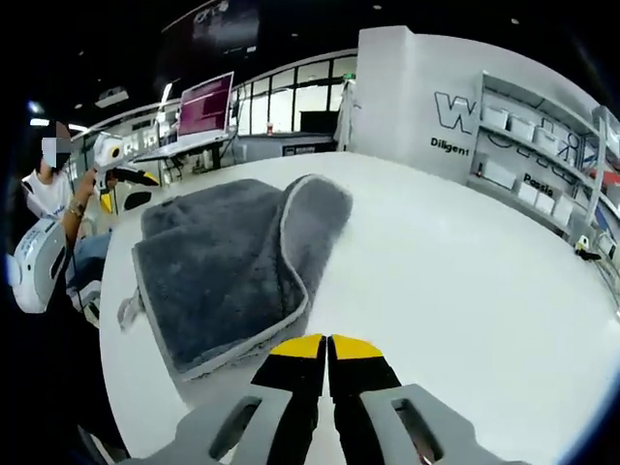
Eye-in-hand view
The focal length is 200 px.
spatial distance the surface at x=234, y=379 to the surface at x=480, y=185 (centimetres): 250
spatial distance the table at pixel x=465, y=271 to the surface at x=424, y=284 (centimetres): 9
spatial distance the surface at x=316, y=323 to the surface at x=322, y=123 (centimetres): 394
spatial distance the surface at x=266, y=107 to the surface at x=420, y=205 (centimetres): 557
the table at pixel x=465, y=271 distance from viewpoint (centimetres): 25
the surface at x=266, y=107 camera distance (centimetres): 446
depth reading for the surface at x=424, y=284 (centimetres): 23
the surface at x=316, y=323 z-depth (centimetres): 18
